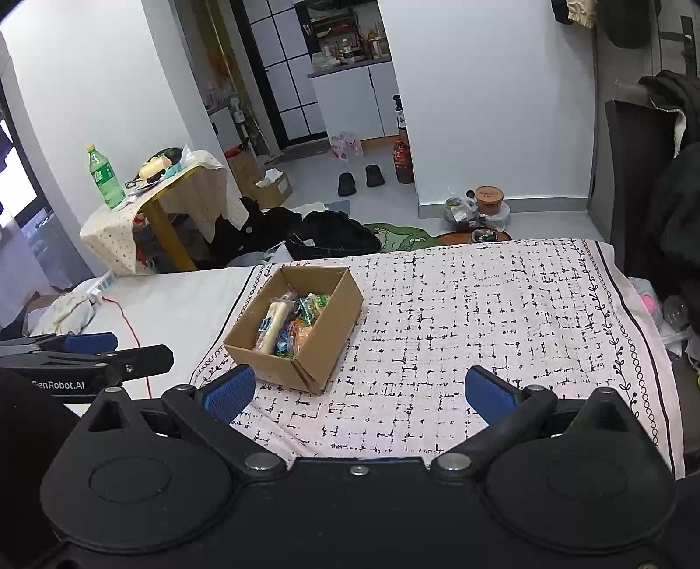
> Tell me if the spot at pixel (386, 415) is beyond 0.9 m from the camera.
No
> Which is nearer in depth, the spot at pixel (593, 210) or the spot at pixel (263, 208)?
The spot at pixel (593, 210)
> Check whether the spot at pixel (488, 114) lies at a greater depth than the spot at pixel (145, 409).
Yes
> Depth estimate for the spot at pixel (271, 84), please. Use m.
2.80 m
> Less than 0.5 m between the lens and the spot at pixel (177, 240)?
No
